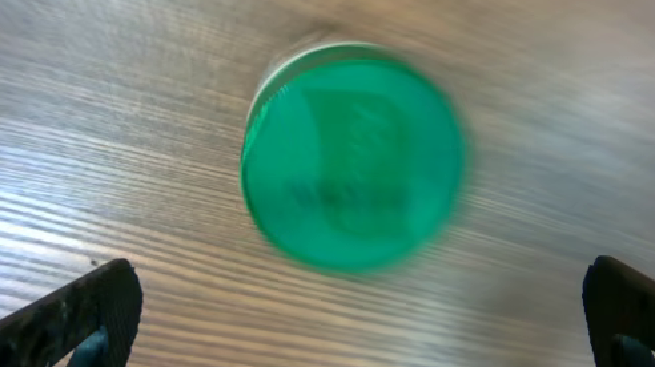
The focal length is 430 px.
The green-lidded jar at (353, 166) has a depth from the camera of 13 centimeters.
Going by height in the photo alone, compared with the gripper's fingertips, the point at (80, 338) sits lower.
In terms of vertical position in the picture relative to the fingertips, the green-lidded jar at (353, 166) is further up.
